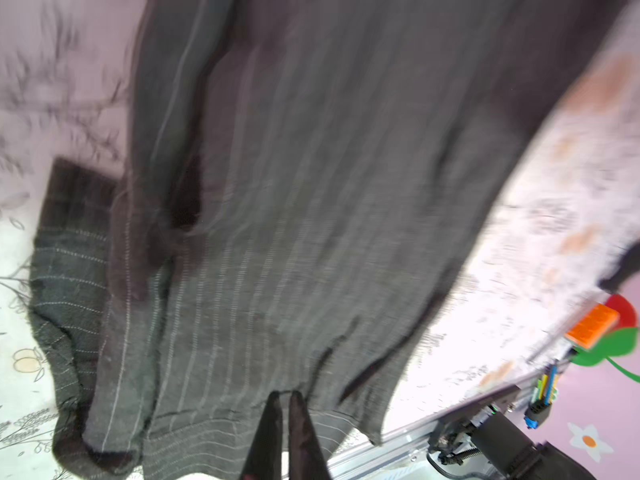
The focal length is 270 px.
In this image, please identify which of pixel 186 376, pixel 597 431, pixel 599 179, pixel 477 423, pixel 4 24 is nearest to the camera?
pixel 4 24

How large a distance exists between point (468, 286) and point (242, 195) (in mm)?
248

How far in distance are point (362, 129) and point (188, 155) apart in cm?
7.1

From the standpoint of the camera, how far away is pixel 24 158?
0.08m

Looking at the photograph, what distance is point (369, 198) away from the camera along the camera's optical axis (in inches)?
5.27

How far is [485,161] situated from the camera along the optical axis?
6.73 inches

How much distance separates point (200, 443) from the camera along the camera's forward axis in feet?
0.49

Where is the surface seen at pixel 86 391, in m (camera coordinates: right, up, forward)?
(-0.120, -0.072, 0.121)

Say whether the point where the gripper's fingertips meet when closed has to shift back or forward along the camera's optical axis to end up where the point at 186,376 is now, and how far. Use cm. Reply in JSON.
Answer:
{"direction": "forward", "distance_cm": 3.2}

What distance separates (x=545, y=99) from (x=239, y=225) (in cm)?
20.7

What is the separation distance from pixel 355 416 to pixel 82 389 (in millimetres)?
192

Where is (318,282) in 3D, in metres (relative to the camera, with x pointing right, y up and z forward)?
(-0.002, -0.021, 0.141)

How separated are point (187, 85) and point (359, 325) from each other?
153 millimetres

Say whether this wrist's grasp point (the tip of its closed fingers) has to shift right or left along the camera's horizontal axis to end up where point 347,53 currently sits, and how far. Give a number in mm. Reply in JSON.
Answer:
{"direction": "right", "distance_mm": 21}

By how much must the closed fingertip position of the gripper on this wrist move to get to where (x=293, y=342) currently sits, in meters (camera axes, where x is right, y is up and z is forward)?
(-0.005, -0.004, 0.067)

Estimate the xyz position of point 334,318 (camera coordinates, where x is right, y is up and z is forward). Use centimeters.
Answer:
(0.7, -4.5, 16.2)

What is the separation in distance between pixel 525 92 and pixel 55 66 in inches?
8.90

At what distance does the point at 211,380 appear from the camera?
13.1 centimetres

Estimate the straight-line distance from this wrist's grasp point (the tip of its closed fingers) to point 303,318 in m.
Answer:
0.06

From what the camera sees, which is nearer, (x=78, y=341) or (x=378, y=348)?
(x=78, y=341)

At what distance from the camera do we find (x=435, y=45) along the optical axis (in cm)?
12.1

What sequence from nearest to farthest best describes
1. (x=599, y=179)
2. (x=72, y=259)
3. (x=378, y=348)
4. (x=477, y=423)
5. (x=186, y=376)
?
(x=72, y=259) < (x=186, y=376) < (x=378, y=348) < (x=599, y=179) < (x=477, y=423)

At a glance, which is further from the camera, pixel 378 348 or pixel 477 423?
pixel 477 423

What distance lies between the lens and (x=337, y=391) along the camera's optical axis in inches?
8.01

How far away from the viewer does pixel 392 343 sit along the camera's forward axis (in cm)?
20.9

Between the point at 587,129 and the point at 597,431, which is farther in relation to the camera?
the point at 597,431

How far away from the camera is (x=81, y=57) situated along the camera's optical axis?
0.265 feet
